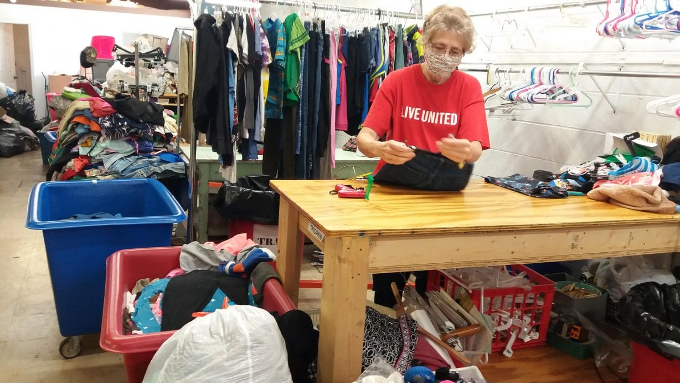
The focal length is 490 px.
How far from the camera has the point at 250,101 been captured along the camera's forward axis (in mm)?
3039

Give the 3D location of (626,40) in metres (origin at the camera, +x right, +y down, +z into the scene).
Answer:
(1.49, -0.78, 2.53)

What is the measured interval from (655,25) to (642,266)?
1.08 metres

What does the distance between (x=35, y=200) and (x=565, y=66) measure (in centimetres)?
294

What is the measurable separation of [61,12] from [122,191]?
294 inches

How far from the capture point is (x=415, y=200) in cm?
168

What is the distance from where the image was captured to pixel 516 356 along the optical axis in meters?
2.17

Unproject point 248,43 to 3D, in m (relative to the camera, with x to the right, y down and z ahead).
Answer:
(-0.55, -0.89, 2.93)

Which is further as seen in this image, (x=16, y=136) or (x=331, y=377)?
(x=16, y=136)

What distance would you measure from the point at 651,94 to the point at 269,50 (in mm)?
2104

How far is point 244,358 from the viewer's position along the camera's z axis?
4.17 ft

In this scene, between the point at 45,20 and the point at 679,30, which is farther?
the point at 45,20

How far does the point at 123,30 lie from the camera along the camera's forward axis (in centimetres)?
866

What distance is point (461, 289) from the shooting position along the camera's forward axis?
2.10 metres

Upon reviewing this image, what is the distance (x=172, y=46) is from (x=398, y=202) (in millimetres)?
4144

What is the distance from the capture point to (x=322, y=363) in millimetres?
1456

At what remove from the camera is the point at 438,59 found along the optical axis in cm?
178

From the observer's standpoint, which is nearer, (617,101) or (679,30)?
(679,30)

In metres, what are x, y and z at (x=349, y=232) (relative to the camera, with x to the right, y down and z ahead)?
(0.03, 0.11, 1.28)

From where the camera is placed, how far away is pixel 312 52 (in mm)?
3135

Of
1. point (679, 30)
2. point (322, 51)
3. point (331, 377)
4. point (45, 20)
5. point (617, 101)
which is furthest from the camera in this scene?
point (45, 20)

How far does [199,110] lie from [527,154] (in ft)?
6.88

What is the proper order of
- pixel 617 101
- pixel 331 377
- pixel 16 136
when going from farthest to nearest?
pixel 16 136 > pixel 617 101 > pixel 331 377
